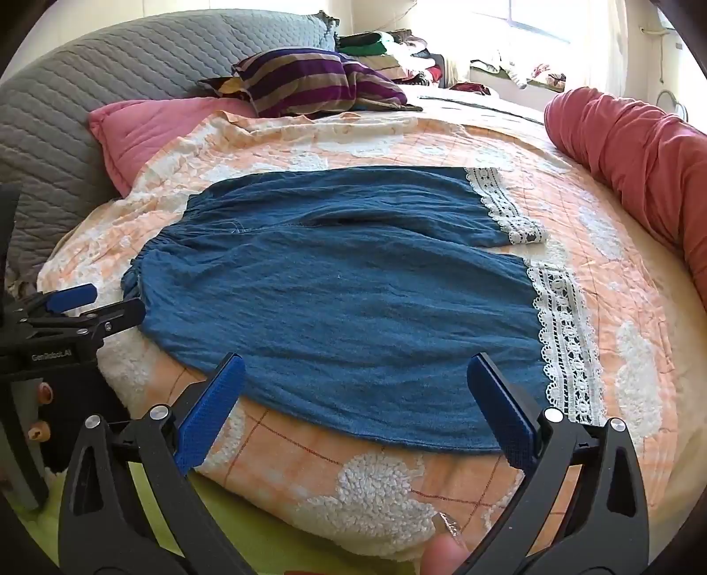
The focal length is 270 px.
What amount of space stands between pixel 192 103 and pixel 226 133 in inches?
7.83

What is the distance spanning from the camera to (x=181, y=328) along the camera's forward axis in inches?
8.02

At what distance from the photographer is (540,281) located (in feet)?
0.76

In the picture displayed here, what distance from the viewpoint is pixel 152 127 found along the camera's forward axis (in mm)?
472

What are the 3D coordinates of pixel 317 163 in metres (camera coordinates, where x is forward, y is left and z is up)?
(0.480, 0.068, 0.226)

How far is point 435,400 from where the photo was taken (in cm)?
16.0

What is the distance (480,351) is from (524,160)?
1.764ft

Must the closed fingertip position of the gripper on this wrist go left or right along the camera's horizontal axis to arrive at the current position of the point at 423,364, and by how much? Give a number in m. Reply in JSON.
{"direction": "right", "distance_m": 0.048}

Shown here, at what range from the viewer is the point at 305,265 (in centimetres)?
26.1

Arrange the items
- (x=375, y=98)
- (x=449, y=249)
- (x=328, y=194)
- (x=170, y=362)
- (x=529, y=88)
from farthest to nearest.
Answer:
1. (x=529, y=88)
2. (x=375, y=98)
3. (x=328, y=194)
4. (x=449, y=249)
5. (x=170, y=362)

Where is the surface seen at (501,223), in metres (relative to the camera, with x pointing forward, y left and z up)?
(0.310, -0.191, 0.076)

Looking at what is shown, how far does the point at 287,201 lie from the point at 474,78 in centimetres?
271.6

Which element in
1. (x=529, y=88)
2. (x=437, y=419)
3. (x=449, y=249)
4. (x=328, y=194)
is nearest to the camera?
(x=437, y=419)

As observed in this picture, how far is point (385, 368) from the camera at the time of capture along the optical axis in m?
0.18

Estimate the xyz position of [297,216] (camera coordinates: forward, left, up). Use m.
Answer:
(0.324, 0.069, 0.082)

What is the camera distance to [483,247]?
0.958 feet

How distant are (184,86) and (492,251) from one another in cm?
102.5

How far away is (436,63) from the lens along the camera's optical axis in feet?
5.83

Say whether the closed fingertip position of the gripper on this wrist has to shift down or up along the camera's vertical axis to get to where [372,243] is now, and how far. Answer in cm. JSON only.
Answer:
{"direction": "up", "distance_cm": 7.5}

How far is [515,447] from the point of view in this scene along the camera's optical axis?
0.208 ft

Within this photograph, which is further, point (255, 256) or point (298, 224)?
point (298, 224)

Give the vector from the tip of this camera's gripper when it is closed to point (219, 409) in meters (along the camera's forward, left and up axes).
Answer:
(-0.046, 0.050, -0.010)

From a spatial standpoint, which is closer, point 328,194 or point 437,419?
point 437,419

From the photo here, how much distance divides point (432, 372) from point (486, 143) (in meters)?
0.61

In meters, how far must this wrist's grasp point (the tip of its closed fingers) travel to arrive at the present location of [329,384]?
0.05

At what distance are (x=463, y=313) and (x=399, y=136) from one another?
50.7 centimetres

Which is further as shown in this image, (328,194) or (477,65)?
(477,65)
